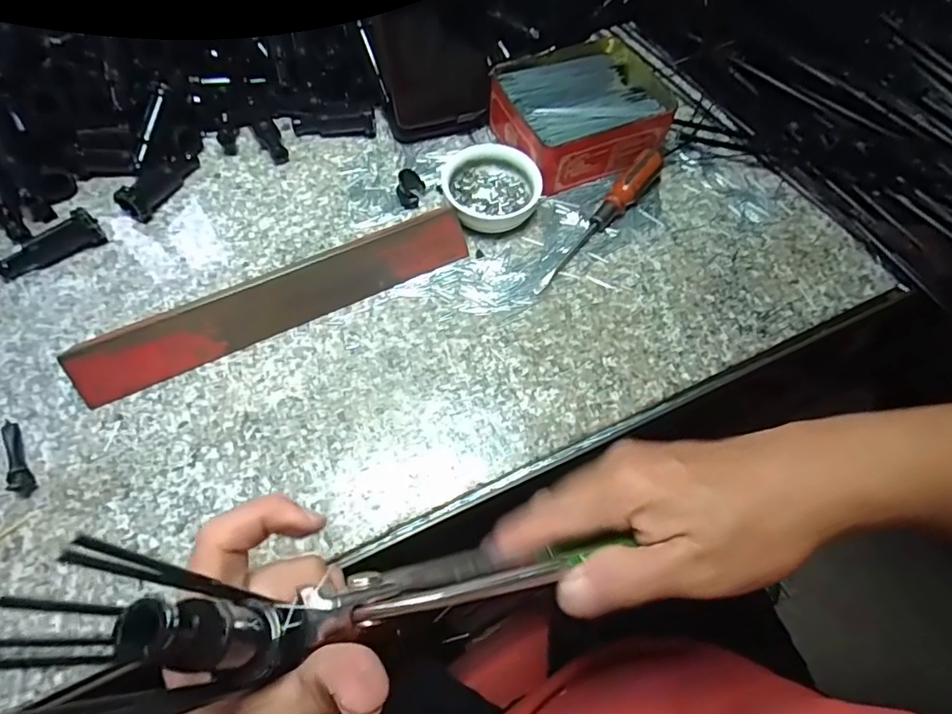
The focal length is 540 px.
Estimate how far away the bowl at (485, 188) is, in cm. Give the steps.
Opposite edges: (440, 186), (543, 186)
Physical size across the line of sight ≈ 7.6 cm
Size in the image = 543 − 440 = 103 px
Depth = focal length × physical size / size in the image = 540 × 7.6 / 103 = 39.8 cm
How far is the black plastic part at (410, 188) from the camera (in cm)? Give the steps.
Opposite edges: (410, 168), (410, 209)
Physical size across the line of sight ≈ 3.0 cm
Size in the image = 209 − 168 = 41 px
Depth = focal length × physical size / size in the image = 540 × 3.0 / 41 = 39.5 cm
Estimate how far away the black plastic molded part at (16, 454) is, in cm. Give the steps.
Opposite edges: (5, 421), (28, 497)
Physical size across the line of sight ≈ 4.5 cm
Size in the image = √((28 − 5)² + (497 − 421)²) = 79 px
Depth = focal length × physical size / size in the image = 540 × 4.5 / 79 = 30.8 cm
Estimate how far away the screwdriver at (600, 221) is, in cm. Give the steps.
Opposite edges: (663, 158), (536, 292)
Physical size across the line of sight ≈ 13.5 cm
Size in the image = √((663 − 536)² + (292 − 158)²) = 185 px
Depth = focal length × physical size / size in the image = 540 × 13.5 / 185 = 39.4 cm
